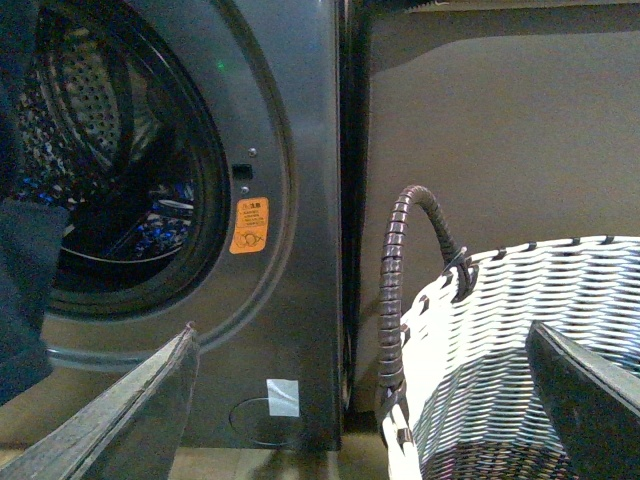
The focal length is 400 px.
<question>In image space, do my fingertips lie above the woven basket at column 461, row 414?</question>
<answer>yes</answer>
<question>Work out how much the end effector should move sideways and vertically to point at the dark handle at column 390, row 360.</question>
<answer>right: 0.027 meters, down: 0.079 meters</answer>
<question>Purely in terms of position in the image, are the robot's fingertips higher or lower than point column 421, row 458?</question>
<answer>higher</answer>
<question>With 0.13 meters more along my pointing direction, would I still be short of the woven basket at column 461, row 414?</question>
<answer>yes</answer>
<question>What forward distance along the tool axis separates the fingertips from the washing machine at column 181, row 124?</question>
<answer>0.281 meters</answer>
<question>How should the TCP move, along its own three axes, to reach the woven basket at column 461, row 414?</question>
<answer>right: 0.142 meters, down: 0.298 meters, forward: 0.199 meters</answer>
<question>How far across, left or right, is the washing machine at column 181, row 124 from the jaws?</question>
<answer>left: 0.132 meters</answer>
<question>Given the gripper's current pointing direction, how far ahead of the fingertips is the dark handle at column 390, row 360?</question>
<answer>0.067 meters</answer>
